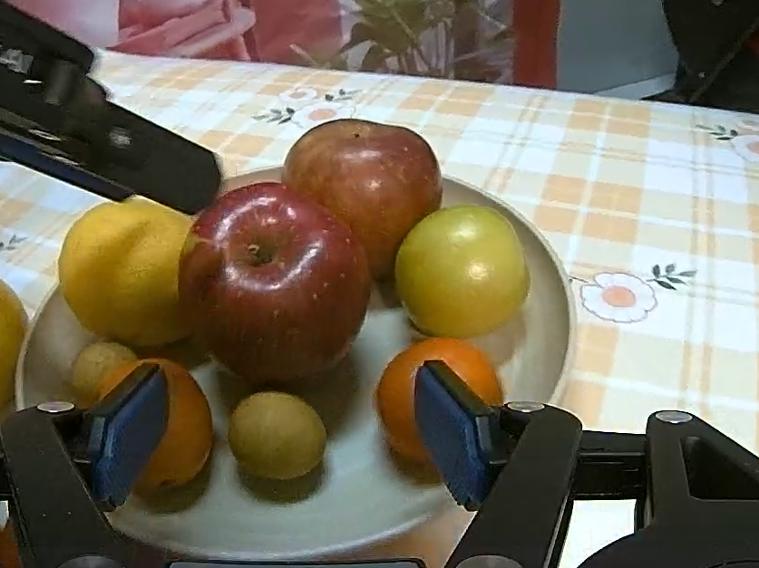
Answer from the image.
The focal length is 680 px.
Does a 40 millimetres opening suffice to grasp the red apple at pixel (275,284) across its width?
Nope.

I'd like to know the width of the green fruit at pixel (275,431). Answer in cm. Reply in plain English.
The span of the green fruit at pixel (275,431) from edge to edge is 3 centimetres.

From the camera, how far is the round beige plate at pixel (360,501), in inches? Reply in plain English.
The distance between the lens and the round beige plate at pixel (360,501) is 7 inches.

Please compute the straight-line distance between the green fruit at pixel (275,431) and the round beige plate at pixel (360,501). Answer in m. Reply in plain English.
The green fruit at pixel (275,431) and the round beige plate at pixel (360,501) are 0.03 metres apart.

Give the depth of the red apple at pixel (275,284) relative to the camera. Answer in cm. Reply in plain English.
The red apple at pixel (275,284) has a depth from the camera of 20 centimetres.

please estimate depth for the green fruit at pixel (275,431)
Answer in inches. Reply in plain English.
The green fruit at pixel (275,431) is at a depth of 7 inches.

